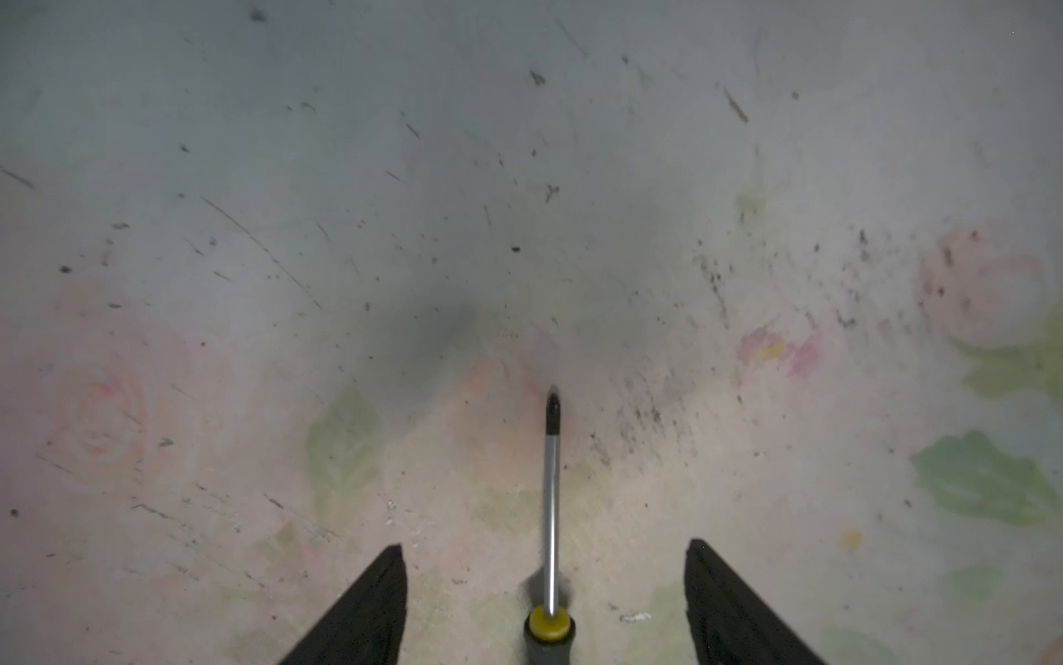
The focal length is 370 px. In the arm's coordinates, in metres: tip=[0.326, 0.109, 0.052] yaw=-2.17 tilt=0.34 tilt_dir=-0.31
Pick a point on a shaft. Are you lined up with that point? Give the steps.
Shaft: pixel (551, 506)
Where the gripper would land: (543, 476)
Error right in the image: about 0.002 m
Error up in the image: about -0.011 m
Image right, in the arm's axes = (cos(yaw), sin(yaw)) = (cos(-2.17), sin(-2.17)) = (-0.564, -0.826)
Image up, in the arm's axes = (-sin(yaw), cos(yaw)) = (0.826, -0.564)
Move = error right * image right + error up * image up = 0.002 * (-0.564, -0.826) + (-0.011) * (0.826, -0.564) = (-0.010, 0.005) m
Target = tip + move = (0.326, 0.109) + (-0.010, 0.005) = (0.316, 0.114) m
Distance to move = sqrt((-0.010)^2 + 0.005^2) = 0.011 m
Lined up (within 0.02 m)? 0.011 < 0.02, so yes
